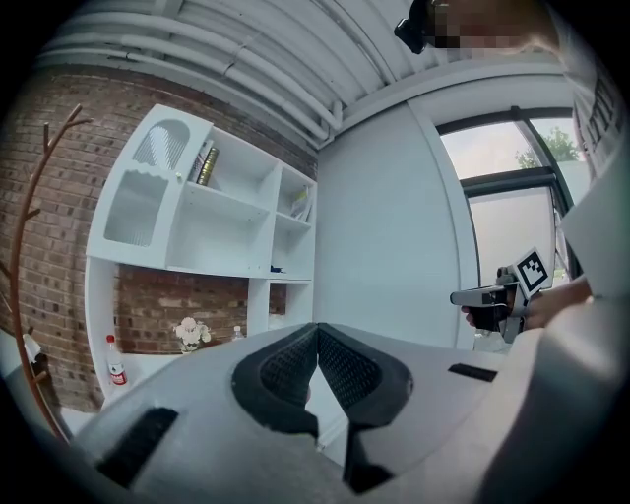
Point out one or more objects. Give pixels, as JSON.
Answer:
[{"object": "ceiling pipes", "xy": [246, 59]}]

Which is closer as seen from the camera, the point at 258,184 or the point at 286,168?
the point at 286,168

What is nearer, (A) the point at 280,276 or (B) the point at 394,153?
(A) the point at 280,276

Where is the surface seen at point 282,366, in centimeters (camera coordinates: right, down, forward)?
(-1.8, 6.3, 6.9)

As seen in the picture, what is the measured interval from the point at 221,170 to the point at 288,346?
3.261ft

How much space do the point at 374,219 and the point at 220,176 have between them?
1.023 meters

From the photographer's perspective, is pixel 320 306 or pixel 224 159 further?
pixel 320 306

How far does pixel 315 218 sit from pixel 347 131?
1180 mm

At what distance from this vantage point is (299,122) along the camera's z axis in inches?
39.90

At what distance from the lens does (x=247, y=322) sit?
2.479ft

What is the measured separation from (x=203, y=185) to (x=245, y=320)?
78.4 centimetres

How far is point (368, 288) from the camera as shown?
93.8 cm

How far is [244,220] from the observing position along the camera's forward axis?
799mm

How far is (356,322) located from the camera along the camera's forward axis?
95.1cm

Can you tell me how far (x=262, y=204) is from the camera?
78.7 cm

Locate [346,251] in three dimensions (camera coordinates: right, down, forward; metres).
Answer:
(0.242, -0.001, 1.106)

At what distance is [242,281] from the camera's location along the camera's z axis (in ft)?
2.809

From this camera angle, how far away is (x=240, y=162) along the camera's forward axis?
73.2 cm
